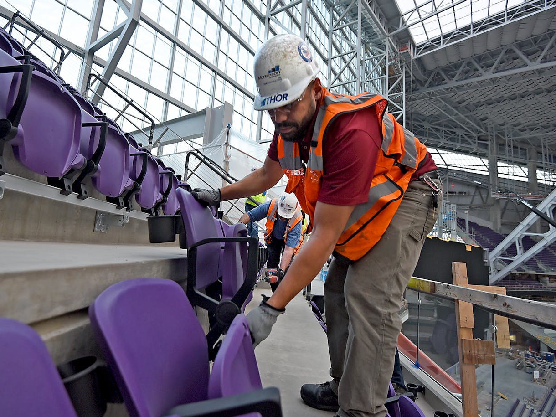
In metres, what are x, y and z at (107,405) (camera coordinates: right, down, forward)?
(-0.41, 0.48, 0.75)

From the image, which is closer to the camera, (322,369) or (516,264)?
(322,369)

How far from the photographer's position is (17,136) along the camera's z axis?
55.5 inches

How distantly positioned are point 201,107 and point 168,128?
13.9ft

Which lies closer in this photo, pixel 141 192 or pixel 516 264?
pixel 141 192

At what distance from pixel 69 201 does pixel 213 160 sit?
5411 millimetres

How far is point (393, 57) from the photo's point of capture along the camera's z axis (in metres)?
16.1

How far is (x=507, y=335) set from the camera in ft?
8.52

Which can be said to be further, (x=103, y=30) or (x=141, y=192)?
(x=103, y=30)

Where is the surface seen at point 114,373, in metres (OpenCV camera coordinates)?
(-0.29, 0.29, 0.54)

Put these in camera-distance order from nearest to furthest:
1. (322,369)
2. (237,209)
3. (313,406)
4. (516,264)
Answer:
(313,406) < (322,369) < (237,209) < (516,264)

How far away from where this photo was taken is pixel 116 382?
1.79 feet

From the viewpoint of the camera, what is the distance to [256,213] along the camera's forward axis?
4179 millimetres

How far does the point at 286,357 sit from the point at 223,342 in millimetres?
1701

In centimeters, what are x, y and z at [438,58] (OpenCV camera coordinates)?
(860, -809, 1738)

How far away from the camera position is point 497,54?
16.8m

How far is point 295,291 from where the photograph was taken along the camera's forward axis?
104 cm

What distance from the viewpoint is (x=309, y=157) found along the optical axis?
1180 millimetres

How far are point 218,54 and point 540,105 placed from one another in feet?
65.5

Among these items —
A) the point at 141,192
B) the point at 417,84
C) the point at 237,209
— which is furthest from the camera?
the point at 417,84

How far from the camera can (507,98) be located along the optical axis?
19.7 meters

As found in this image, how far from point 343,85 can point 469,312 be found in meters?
13.3

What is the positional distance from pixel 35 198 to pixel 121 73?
7.75 metres
